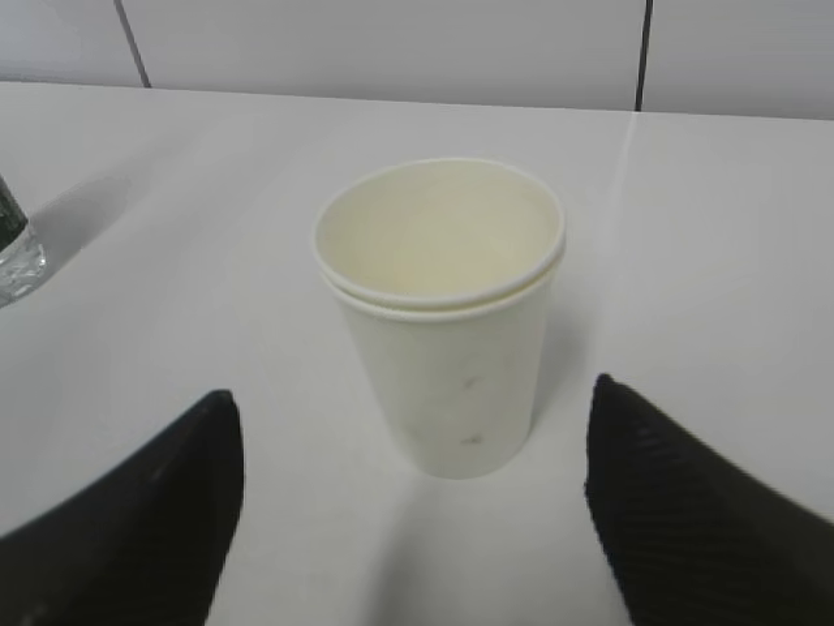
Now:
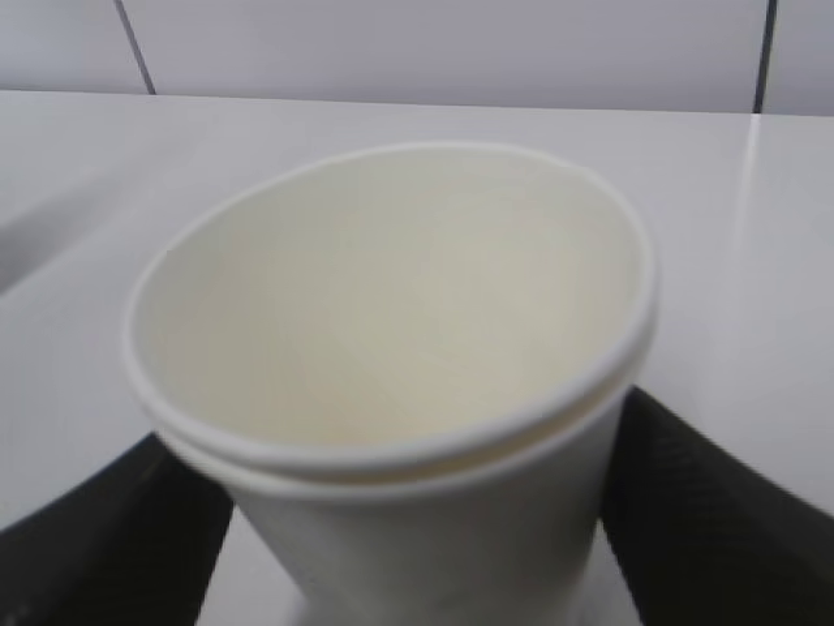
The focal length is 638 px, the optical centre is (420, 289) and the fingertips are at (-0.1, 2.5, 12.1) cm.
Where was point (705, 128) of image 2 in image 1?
[598, 121]
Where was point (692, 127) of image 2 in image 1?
[589, 120]
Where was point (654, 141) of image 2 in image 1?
[562, 131]
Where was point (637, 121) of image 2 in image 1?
[551, 115]
